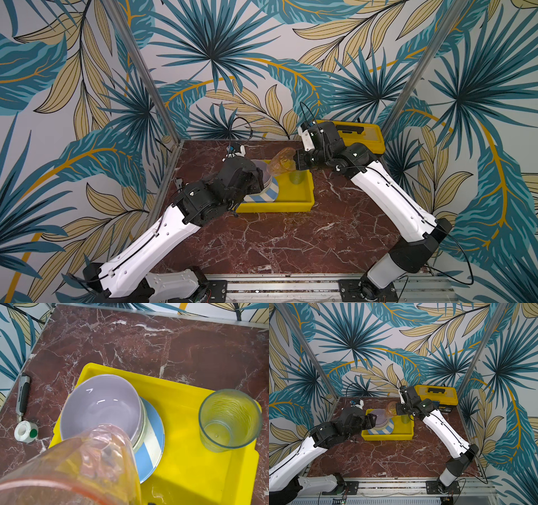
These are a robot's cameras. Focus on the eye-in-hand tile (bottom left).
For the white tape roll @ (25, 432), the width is 6.3 centimeters.
